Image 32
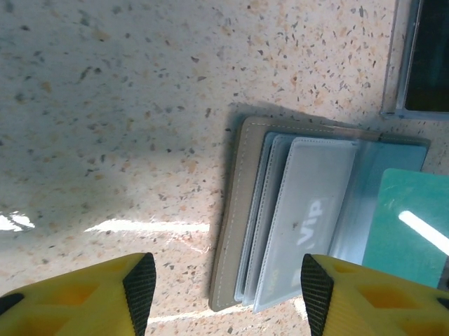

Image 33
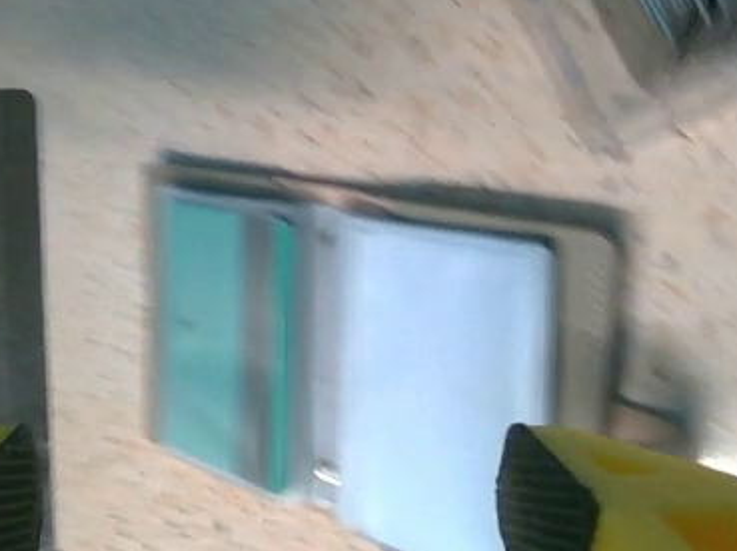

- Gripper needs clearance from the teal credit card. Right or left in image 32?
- left
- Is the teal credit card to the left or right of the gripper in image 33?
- left
